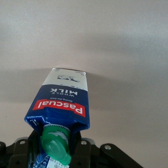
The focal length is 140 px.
**Question:** Give your best guess for how wide the green cap at <56, 145> is.
A: 3 centimetres
B: 4 centimetres
**Answer:** A: 3 centimetres

**Question:** How far is the green cap at <56, 145> from me, looking through this camera?
A: 8 centimetres
B: 12 centimetres
**Answer:** B: 12 centimetres

